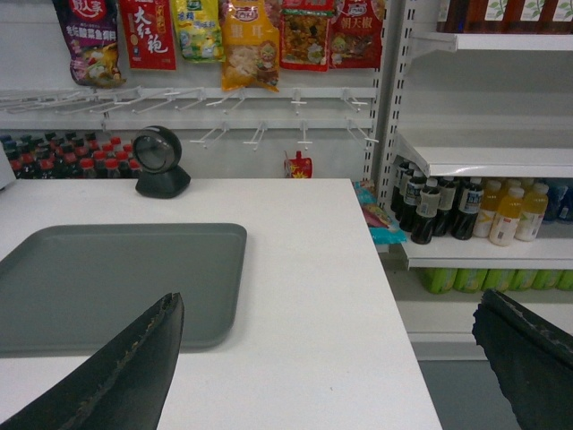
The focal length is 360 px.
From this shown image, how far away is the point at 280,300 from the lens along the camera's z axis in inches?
18.19

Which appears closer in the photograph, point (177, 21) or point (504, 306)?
point (504, 306)

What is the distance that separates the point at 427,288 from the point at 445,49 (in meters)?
0.811

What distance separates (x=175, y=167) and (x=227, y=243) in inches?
9.61

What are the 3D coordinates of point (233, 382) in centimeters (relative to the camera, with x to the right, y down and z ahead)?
(-6.0, 16.3, 35.9)

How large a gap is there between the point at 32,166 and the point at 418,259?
1146 mm

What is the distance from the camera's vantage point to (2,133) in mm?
1160

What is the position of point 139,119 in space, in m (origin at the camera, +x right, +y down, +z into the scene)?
(-0.499, -0.330, 1.156)

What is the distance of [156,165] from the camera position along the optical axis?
0.692 metres

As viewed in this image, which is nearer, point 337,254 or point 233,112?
point 337,254

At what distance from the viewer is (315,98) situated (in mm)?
1135

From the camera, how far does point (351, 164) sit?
4.137 feet

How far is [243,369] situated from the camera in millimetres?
372

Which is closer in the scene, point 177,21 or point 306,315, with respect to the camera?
point 306,315

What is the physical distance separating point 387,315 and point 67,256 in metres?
0.472

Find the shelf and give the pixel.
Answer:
(501,157)

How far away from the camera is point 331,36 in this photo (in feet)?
3.365

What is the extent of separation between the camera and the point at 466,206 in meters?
1.078
